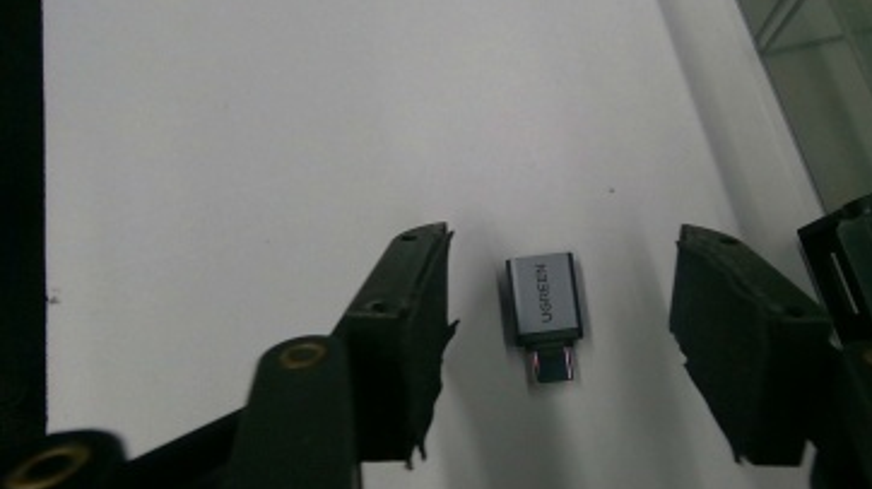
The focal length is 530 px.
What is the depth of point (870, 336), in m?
0.097
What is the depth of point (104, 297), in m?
0.120
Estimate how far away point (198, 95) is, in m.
0.133
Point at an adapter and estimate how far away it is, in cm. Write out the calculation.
Pixel: (540, 275)
Edge pixels: (539, 255), (555, 382)
Size in the image = √((555 − 539)² + (382 − 255)²) = 128 px
Real size ≈ 2.6 cm
Distance from the camera = focal length × real size / size in the image = 530 × 2.6 / 128 = 10.8 cm
